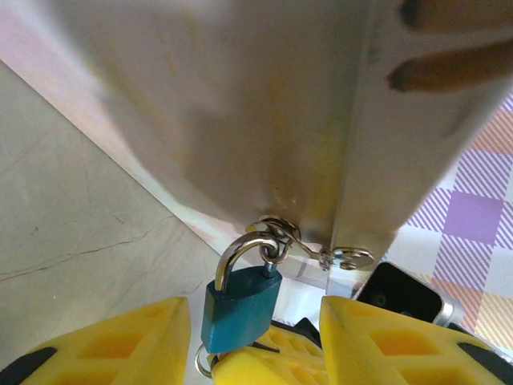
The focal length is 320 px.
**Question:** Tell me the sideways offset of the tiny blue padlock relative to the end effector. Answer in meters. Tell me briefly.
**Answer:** 0.005 meters left.

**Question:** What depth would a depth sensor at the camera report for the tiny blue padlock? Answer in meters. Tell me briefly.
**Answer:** Around 0.093 meters.

